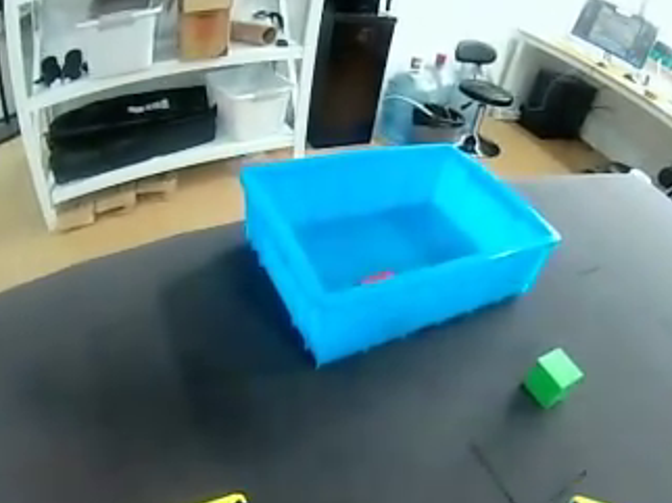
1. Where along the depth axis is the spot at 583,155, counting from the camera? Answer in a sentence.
The spot at 583,155 sits about 2.64 metres away.
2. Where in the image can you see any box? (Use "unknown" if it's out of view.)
395,241
